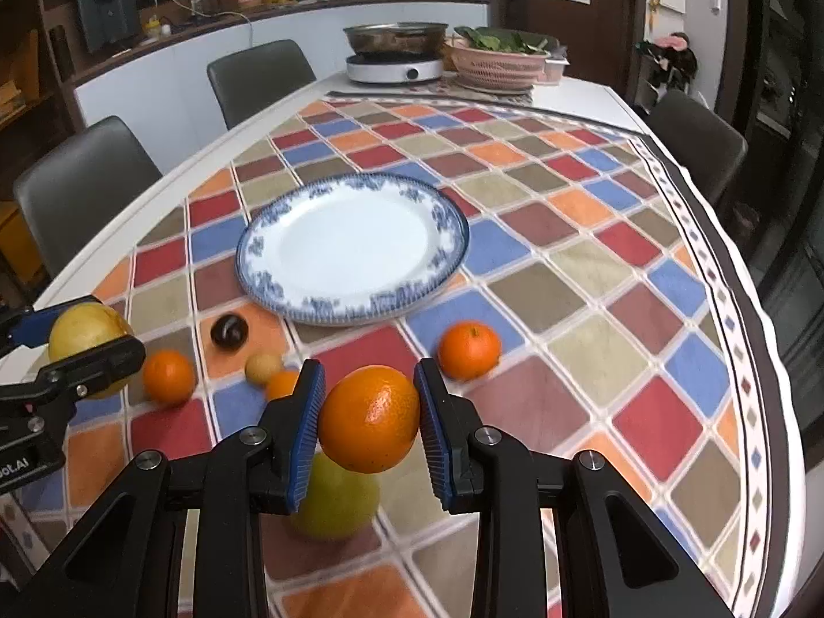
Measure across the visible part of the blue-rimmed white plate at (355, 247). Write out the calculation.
True size ≈ 21.2 cm
Edges: (236, 262), (468, 235)
Apparent size = sqrt((468 - 236)^2 + (262 - 235)^2) = 234 px
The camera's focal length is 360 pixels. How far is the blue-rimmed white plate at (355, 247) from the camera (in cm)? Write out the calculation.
Distance from the camera = focal length * true size / apparent size = 360 * 21.2 / 234 = 32.6 cm
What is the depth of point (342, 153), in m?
0.490
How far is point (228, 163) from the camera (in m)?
0.513
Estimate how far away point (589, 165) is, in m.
0.431
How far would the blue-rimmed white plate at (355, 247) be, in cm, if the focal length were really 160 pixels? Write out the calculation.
Distance from the camera = focal length * true size / apparent size = 160 * 21.2 / 234 = 14.5 cm
